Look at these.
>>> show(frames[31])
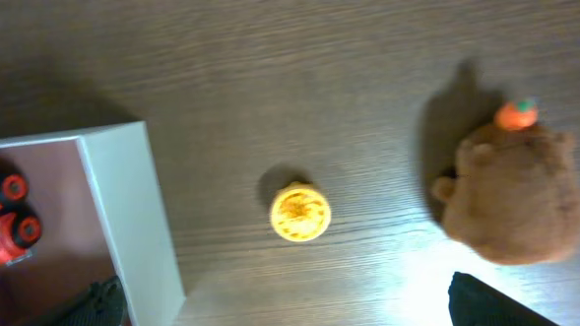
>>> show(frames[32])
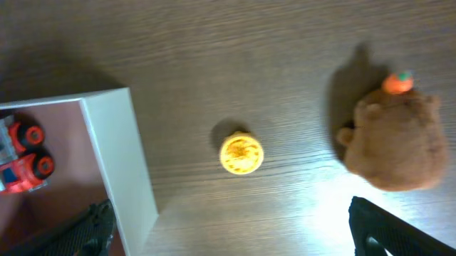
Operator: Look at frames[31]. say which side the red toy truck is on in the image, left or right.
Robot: left
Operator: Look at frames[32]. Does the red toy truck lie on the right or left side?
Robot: left
